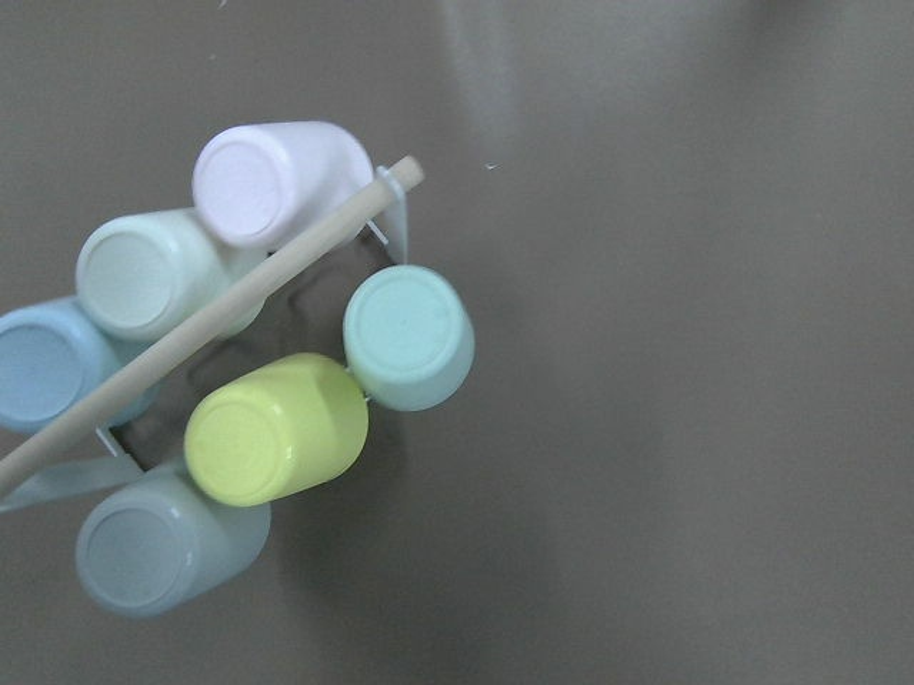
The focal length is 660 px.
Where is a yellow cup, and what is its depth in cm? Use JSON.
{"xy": [274, 427], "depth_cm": 30.2}
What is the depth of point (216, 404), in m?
0.304
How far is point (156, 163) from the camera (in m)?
0.478
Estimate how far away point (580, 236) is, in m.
0.493
